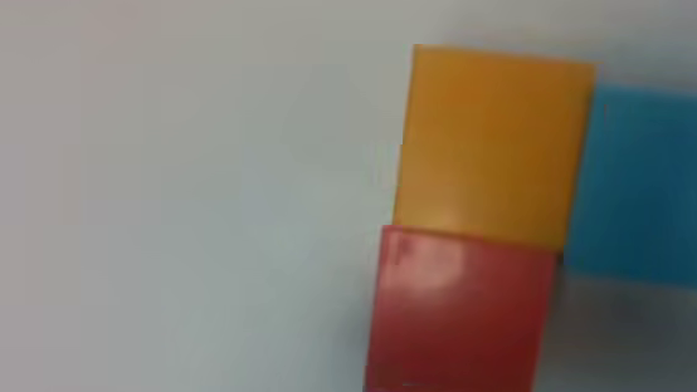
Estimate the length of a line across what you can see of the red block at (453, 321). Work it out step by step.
Real size ~ 3.8 cm
Edge pixels: (373, 309), (540, 334)
Size in pixels = sqrt((540 - 373)**2 + (334 - 309)**2) = 169 px
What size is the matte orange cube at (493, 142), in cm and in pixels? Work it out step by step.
Real size ~ 4.0 cm
Edge pixels: (481, 236), (505, 54)
Size in pixels = sqrt((505 - 481)**2 + (236 - 54)**2) = 184 px
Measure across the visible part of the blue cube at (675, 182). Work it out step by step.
Real size ~ 4.1 cm
Edge pixels: (662, 283), (687, 94)
Size in pixels = sqrt((687 - 662)**2 + (283 - 94)**2) = 191 px
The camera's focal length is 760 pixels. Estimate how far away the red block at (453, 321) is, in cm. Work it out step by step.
Distance from the camera = focal length * real size / size in pixels = 760 * 3.8 / 169 = 17.1 cm
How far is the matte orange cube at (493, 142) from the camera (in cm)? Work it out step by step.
Distance from the camera = focal length * real size / size in pixels = 760 * 4.0 / 184 = 16.5 cm
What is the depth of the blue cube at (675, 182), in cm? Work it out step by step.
Distance from the camera = focal length * real size / size in pixels = 760 * 4.1 / 191 = 16.3 cm
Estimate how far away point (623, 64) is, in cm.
21.5
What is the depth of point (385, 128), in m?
0.223
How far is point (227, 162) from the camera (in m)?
0.230
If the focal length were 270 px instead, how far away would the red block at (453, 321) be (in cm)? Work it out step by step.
Distance from the camera = focal length * real size / size in pixels = 270 * 3.8 / 169 = 6.1 cm
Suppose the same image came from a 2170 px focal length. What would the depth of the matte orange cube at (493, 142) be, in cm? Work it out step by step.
Distance from the camera = focal length * real size / size in pixels = 2170 * 4.0 / 184 = 47.2 cm
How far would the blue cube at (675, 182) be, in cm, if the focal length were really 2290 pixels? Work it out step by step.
Distance from the camera = focal length * real size / size in pixels = 2290 * 4.1 / 191 = 49.2 cm
